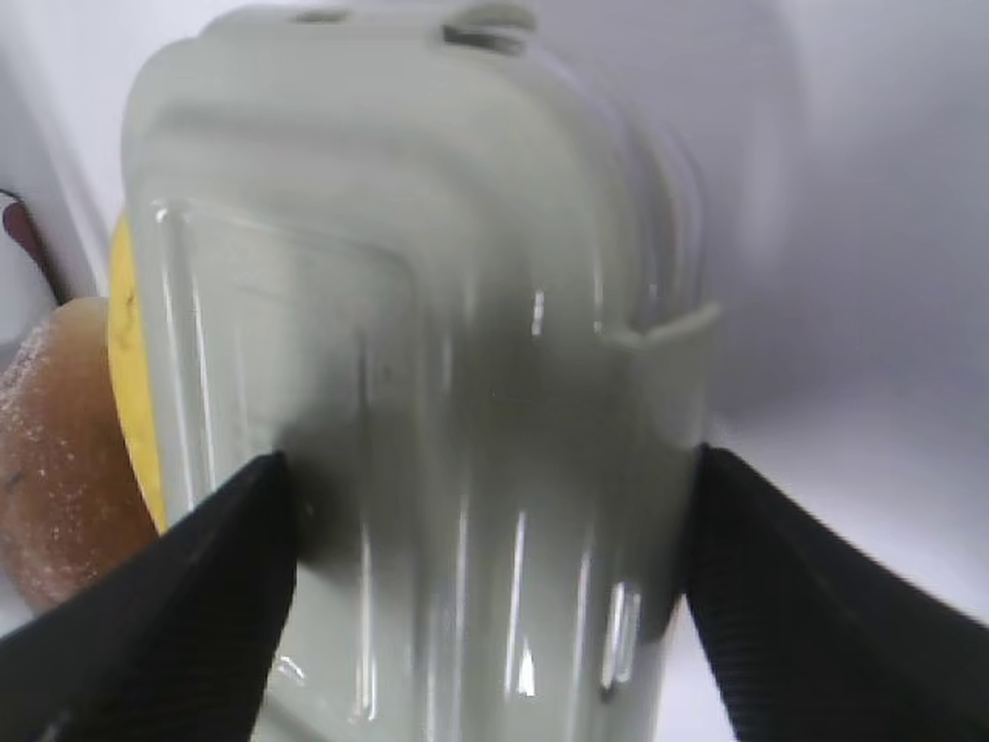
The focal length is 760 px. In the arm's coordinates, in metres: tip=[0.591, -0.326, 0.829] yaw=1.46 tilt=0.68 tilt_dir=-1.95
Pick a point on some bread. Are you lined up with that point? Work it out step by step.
Bread: pixel (73, 513)
Spot straight below the gripper: (491, 502)
Error right in the picture ≈ -0.143 m
Error up in the picture ≈ -0.045 m
Picture right, in the arm's axes = (cos(yaw), sin(yaw)) = (cos(1.46), sin(1.46)) = (0.111, 0.994)
Picture up, in the arm's axes = (-sin(yaw), cos(yaw)) = (-0.994, 0.111)
Move = error right * picture right + error up * picture up = -0.143 * (0.111, 0.994) + (-0.045) * (-0.994, 0.111) = (0.029, -0.147) m
Target = tip + move = (0.591, -0.326) + (0.029, -0.147) = (0.620, -0.473) m
Distance to move = sqrt(0.029^2 + (-0.147)^2) = 0.150 m
Lined up (within 0.02 m)? 0.150 >= 0.02, so no
